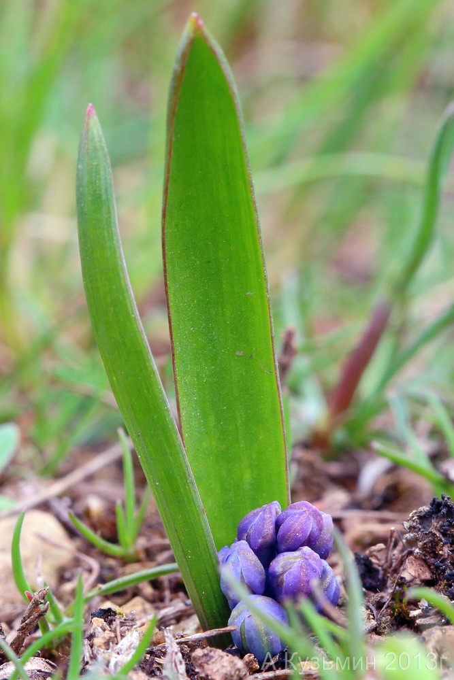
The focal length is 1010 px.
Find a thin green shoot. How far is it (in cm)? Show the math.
Position in the image: (122, 515)
Edges: (113, 556), (122, 430)
Size in pixels = √((122 − 113)² + (556 − 430)²) = 126 px
True size ≈ 2.0 cm
Depth = focal length × true size ÷ size in pixels = 1010 × 2.0 ÷ 126 = 16.0 cm
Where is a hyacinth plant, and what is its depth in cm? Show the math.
Position in the image: (201, 324)
Edges: (191, 20), (220, 643)
Size in pixels = √((220 − 191)² + (643 − 20)²) = 624 px
True size ≈ 7.9 cm
Depth = focal length × true size ÷ size in pixels = 1010 × 7.9 ÷ 624 = 12.8 cm
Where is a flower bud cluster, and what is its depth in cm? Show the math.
Position in the image: (276, 568)
Edges: (240, 649), (305, 502)
Size in pixels = √((305 − 240)² + (649 − 502)²) = 161 px
True size ≈ 2.0 cm
Depth = focal length × true size ÷ size in pixels = 1010 × 2.0 ÷ 161 = 12.5 cm
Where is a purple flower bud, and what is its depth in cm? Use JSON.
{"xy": [240, 570], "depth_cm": 12.5}
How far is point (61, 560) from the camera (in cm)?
16.4
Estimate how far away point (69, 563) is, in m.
0.164
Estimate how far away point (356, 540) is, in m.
0.167
